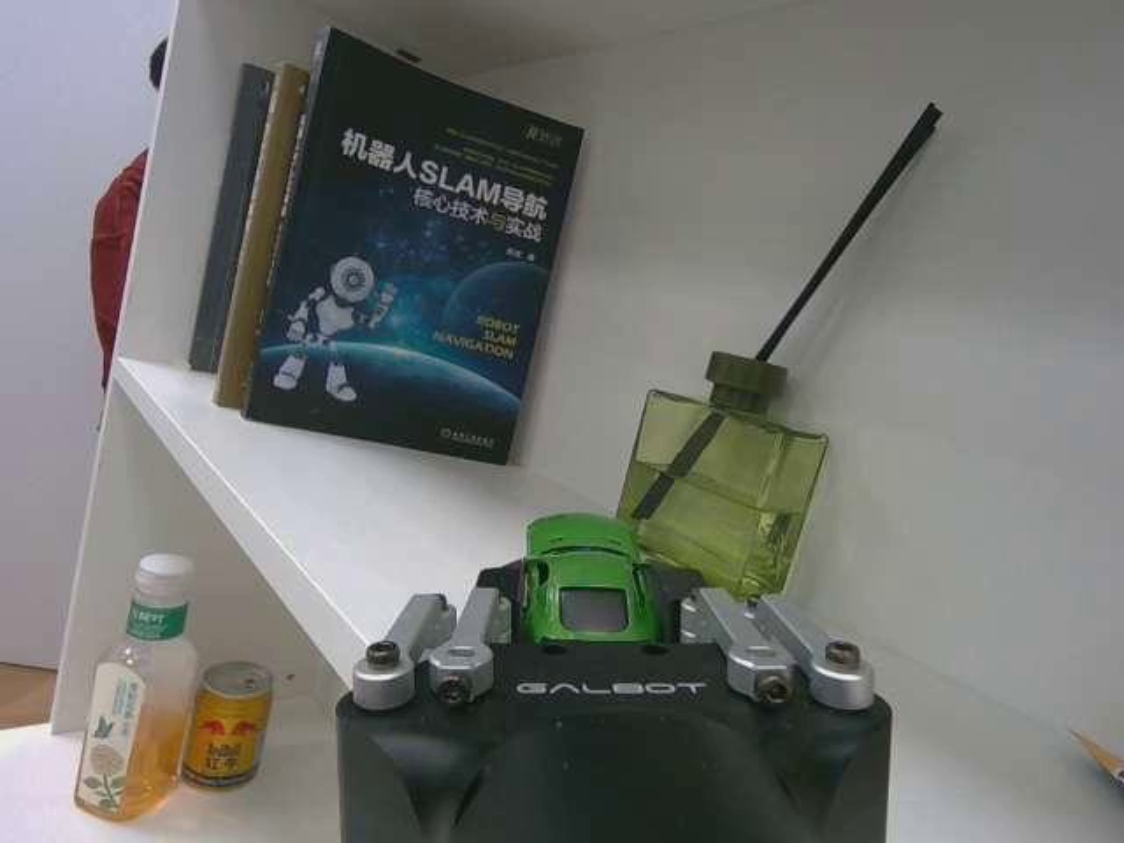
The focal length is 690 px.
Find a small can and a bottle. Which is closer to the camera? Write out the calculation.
Small can: pixel (236, 689), depth ≈ 59.2 cm
Bottle: pixel (146, 675), depth ≈ 52.3 cm
Comparison: 52.3 < 59.2
Answer: bottle
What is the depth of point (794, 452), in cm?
33.2
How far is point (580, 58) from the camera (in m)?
0.525
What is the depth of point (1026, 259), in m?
0.297
